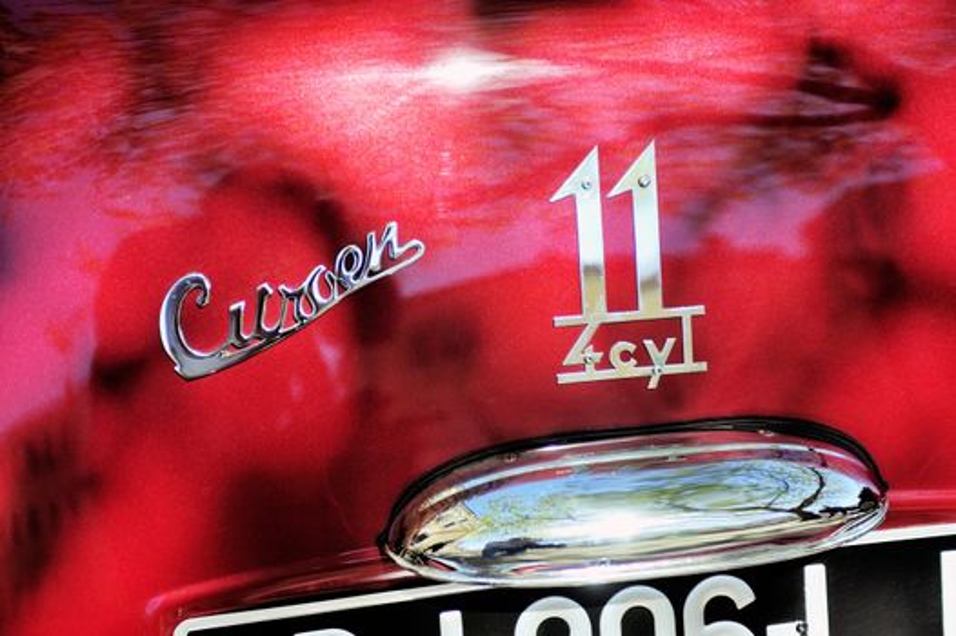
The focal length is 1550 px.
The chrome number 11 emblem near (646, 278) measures 8.0cm across.
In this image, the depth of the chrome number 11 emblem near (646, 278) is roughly 84.2cm.
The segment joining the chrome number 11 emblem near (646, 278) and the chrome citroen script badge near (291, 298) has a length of 19.2cm.
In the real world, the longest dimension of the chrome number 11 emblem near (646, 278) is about 12.6cm.
